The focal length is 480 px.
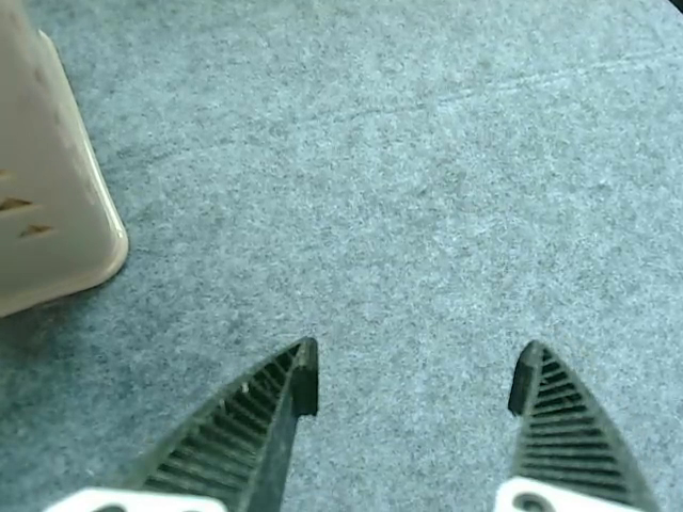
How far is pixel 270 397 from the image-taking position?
0.10 m

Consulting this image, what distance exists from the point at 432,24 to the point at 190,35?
14.7 cm

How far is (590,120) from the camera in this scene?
0.30 m

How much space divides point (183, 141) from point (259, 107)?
43 mm

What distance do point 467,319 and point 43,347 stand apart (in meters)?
0.17

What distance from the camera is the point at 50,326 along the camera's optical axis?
18.3cm

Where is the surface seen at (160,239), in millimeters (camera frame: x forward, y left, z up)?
(206, 82, 7)

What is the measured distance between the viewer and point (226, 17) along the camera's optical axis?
0.877 feet

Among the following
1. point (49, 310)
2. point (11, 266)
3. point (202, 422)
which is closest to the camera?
point (202, 422)

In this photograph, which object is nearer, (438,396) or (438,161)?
(438,396)

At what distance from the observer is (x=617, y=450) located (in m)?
0.09

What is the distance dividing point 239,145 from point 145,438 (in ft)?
0.44

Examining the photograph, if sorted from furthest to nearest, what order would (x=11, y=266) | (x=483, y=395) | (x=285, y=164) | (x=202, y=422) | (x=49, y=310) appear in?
(x=285, y=164)
(x=483, y=395)
(x=49, y=310)
(x=11, y=266)
(x=202, y=422)

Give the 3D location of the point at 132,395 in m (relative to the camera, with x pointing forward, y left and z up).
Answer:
(0.180, 0.082, -0.052)

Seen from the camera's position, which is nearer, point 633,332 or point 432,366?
point 432,366

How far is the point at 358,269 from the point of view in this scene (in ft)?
0.72

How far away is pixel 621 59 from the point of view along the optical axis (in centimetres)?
33.0

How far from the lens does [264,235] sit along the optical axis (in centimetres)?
21.8

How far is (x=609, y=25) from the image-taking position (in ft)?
1.13

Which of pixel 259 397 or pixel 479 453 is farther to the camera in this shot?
pixel 479 453

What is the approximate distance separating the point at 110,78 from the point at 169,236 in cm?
9.0

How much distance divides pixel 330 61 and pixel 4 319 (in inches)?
7.84

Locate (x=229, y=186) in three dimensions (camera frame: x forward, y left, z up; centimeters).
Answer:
(22.4, 5.7, 3.3)
